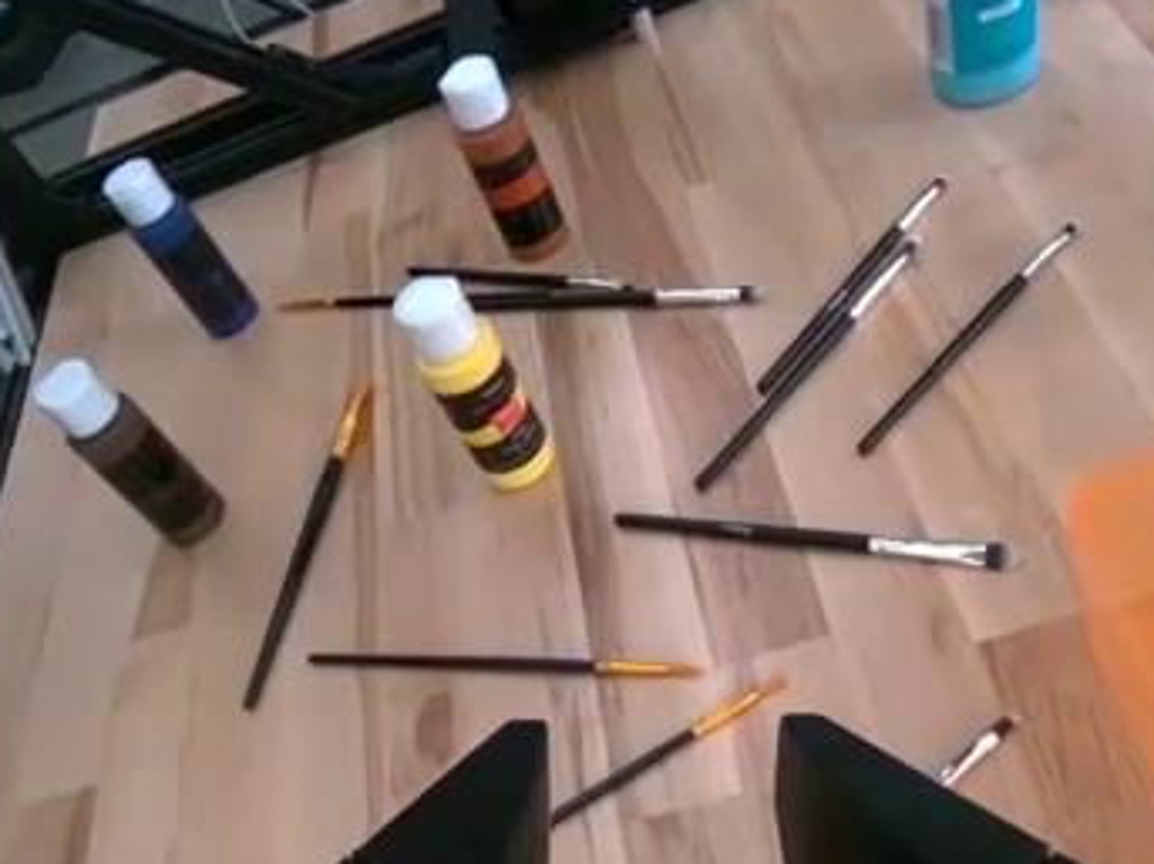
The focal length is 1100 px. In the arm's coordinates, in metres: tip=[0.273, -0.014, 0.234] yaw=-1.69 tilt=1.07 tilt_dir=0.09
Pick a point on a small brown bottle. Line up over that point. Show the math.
Small brown bottle: at (119, 438)
Where the gripper would land: below the image
Gap right in the image ~ -0.276 m
Gap up in the image ~ 0.278 m
Image right, in the arm's axes = (cos(yaw), sin(yaw)) = (cos(-1.69), sin(-1.69)) = (-0.119, -0.993)
Image up, in the arm's axes = (-sin(yaw), cos(yaw)) = (0.993, -0.119)
Move = gap right * image right + gap up * image up = -0.276 * (-0.119, -0.993) + 0.278 * (0.993, -0.119) = (0.309, 0.241) m
New position = tip + move = (0.273, -0.014) + (0.309, 0.241) = (0.582, 0.227) m
Length of the move = sqrt(0.309**2 + 0.241**2) = 0.392 m
Lined up before the move (within 0.02 m)? 0.392 >= 0.02, so no
